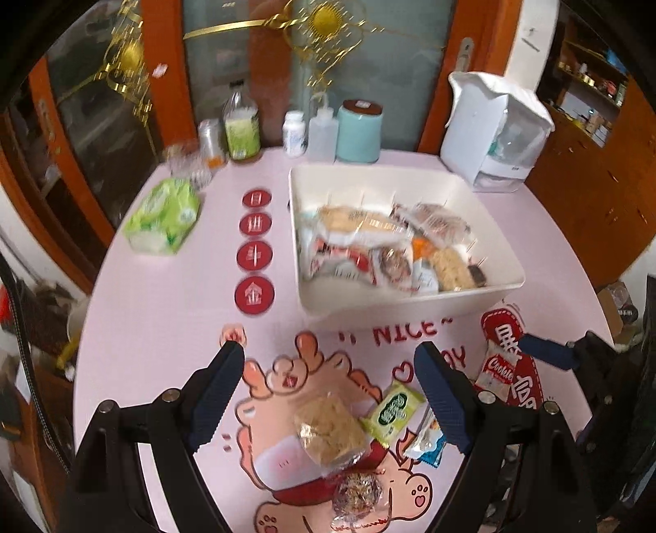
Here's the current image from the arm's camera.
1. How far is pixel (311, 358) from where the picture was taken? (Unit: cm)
28.7
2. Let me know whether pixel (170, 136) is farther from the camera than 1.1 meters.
No.
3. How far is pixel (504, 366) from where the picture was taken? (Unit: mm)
273
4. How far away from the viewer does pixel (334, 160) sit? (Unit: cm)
51.9
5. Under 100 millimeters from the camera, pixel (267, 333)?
No.
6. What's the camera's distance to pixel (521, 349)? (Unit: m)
0.153
